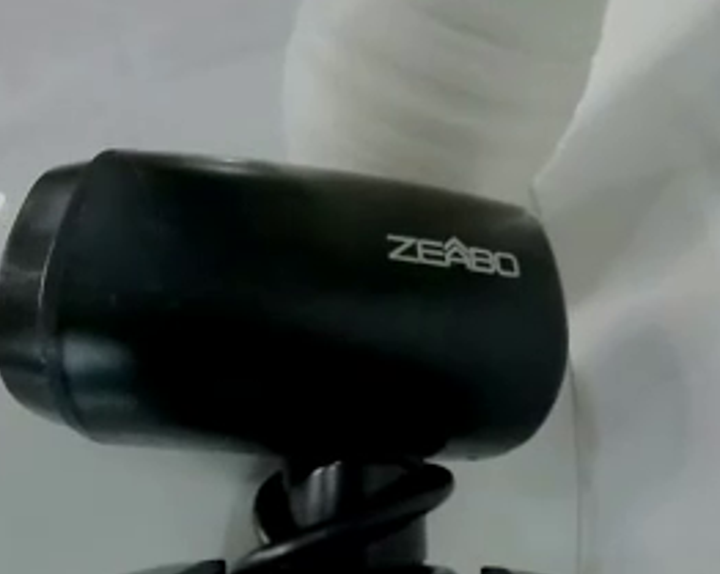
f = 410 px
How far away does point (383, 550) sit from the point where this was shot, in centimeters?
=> 8.3 cm
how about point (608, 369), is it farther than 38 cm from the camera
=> no
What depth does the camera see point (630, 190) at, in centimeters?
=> 17.7 cm
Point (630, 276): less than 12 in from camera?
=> yes
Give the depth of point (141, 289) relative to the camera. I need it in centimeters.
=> 8.0 cm
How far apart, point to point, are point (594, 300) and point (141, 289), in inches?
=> 7.1 in
